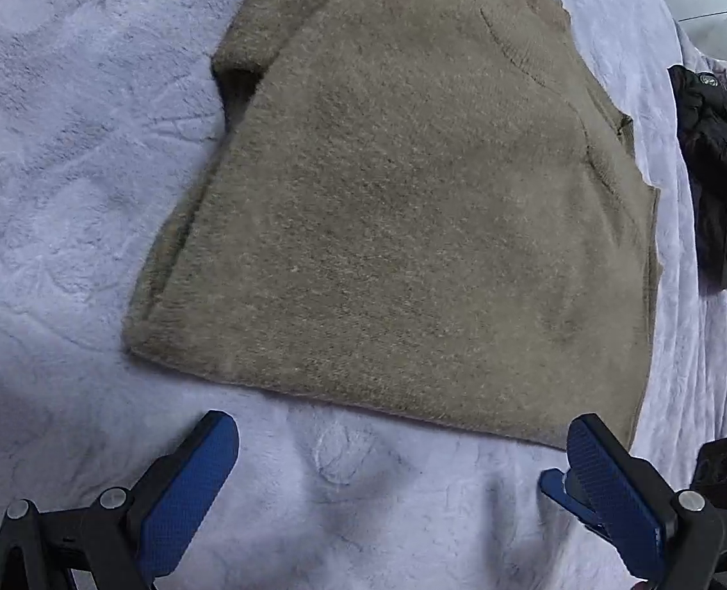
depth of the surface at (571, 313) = 0.253 m
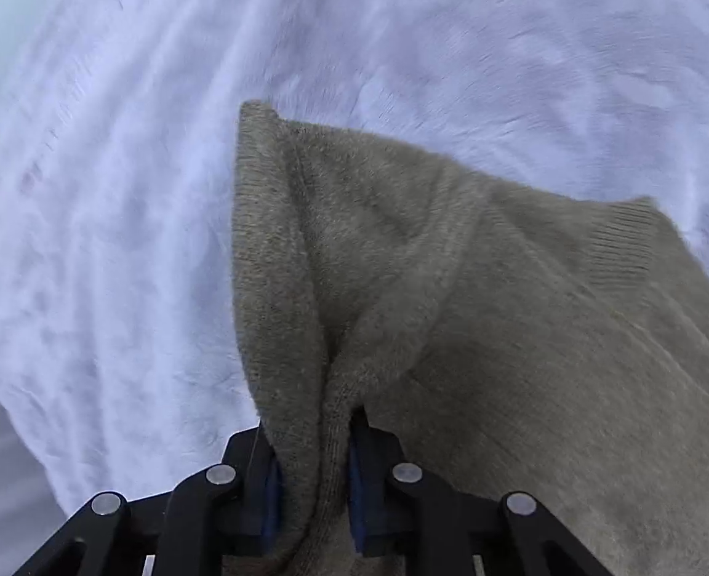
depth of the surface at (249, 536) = 0.060 m
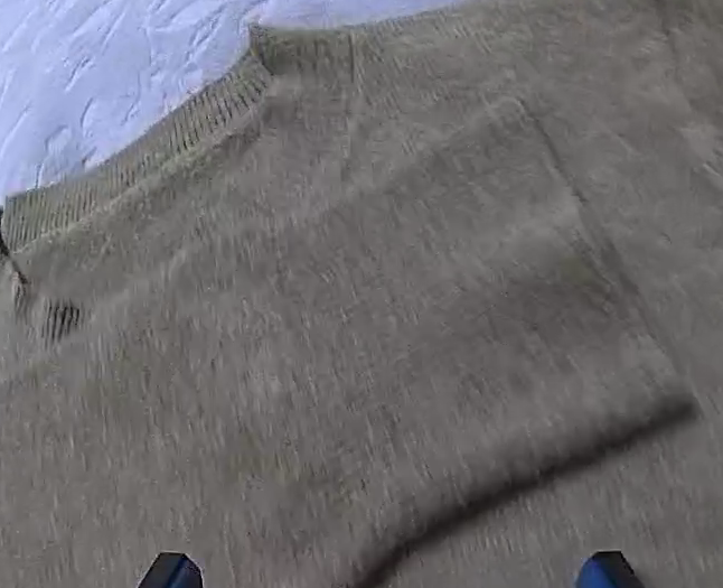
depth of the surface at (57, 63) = 0.309 m
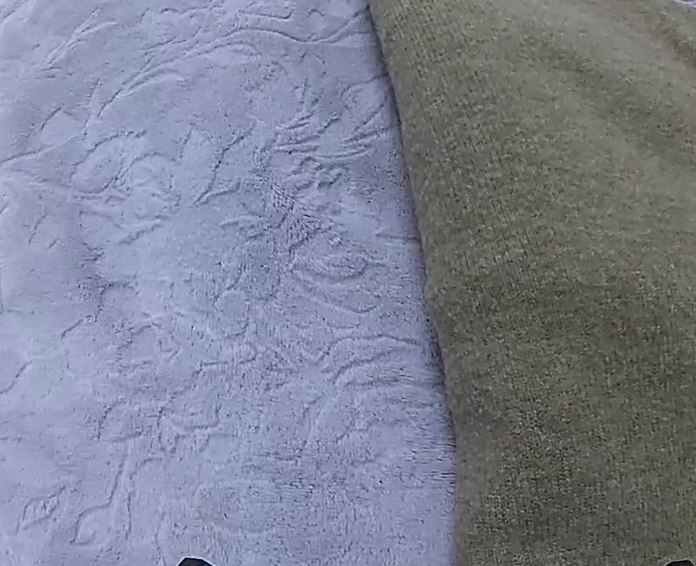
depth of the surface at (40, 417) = 0.153 m
